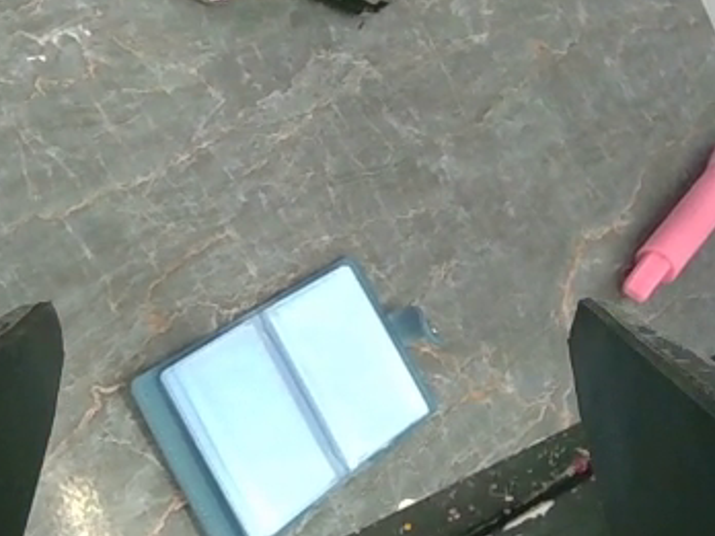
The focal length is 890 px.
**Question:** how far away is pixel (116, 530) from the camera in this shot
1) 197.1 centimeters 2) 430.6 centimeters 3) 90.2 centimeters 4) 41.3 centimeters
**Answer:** 4)

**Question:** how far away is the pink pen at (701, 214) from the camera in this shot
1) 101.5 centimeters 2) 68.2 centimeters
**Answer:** 2)

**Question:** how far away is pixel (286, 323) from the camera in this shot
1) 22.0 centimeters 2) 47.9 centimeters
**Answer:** 2)

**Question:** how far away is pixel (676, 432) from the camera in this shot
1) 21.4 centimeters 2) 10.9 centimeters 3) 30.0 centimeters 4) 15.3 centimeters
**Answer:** 2)

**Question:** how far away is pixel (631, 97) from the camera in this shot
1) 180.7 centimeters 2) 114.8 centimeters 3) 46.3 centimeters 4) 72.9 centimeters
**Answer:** 4)

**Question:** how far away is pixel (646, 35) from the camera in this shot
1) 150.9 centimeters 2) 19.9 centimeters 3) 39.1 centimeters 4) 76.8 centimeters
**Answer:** 4)

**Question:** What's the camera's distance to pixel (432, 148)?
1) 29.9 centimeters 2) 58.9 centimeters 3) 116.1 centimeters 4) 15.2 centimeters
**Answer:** 2)

